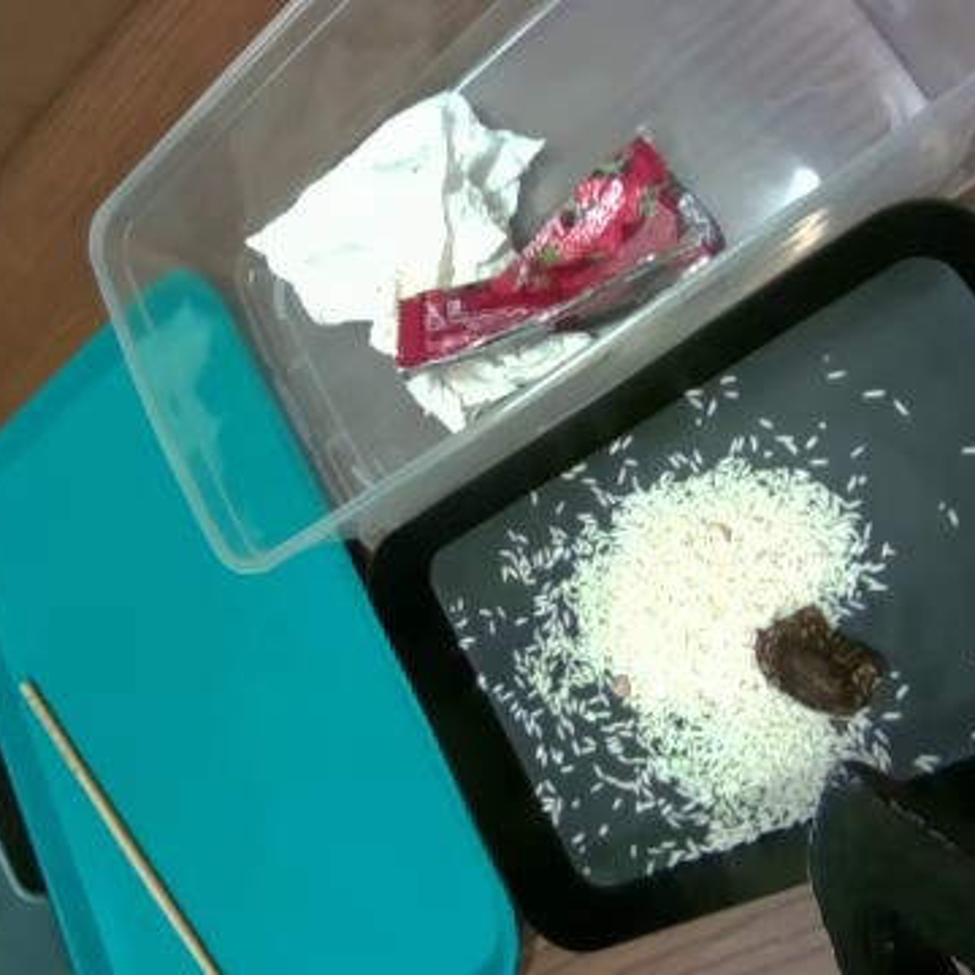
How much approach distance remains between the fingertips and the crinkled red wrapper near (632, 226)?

About 29.1 cm along the axis.

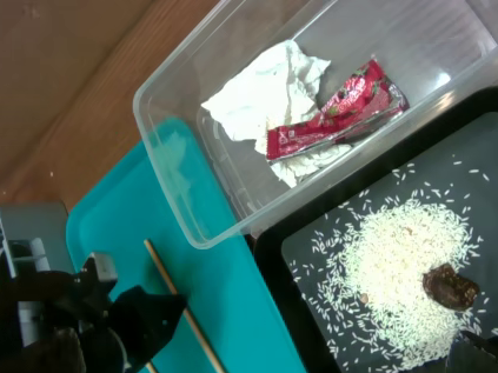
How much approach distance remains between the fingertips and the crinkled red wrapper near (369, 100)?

About 29.0 cm along the axis.

